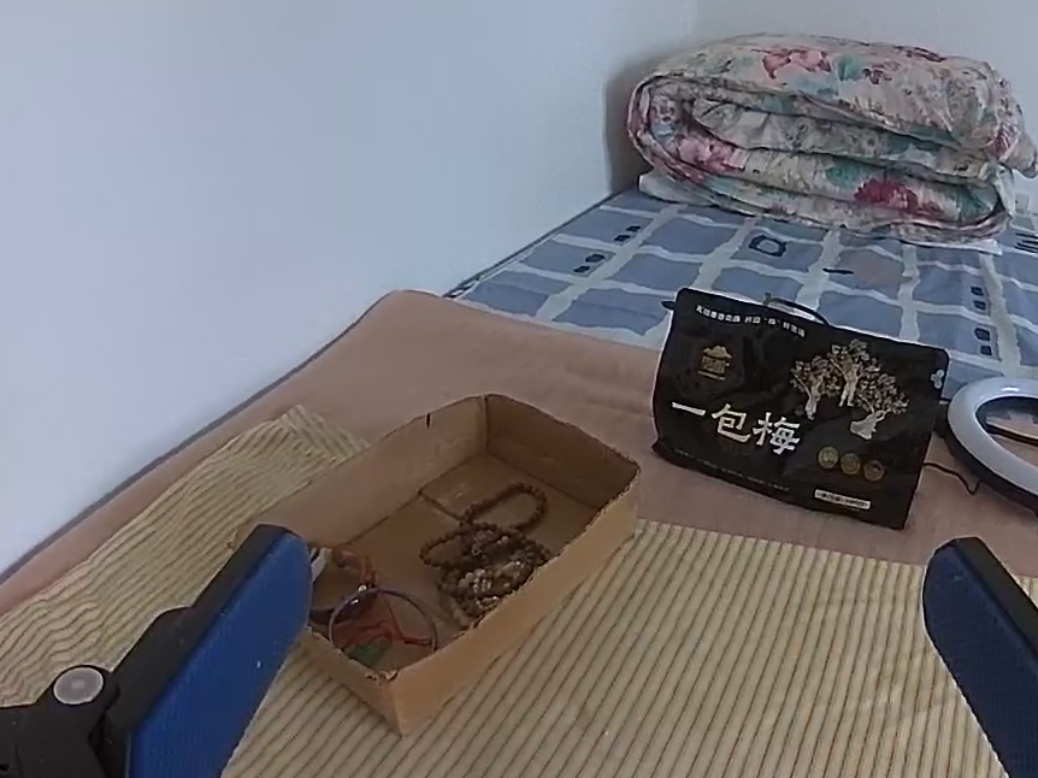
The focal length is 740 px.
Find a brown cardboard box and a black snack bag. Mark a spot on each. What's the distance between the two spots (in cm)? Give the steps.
Brown cardboard box: pixel (413, 482), depth ≈ 57.1 cm
Black snack bag: pixel (821, 417), depth ≈ 57.9 cm
Difference across the image ≈ 33.2 cm
Depth difference = 57.9 - 57.1 = 0.8 cm
Total distance = √(difference across the image² + depth difference²) = √(33.2² + 0.8²) = 33.2 cm
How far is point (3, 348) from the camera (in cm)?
43.1
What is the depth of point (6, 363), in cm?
43.6
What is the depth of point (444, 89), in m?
0.91
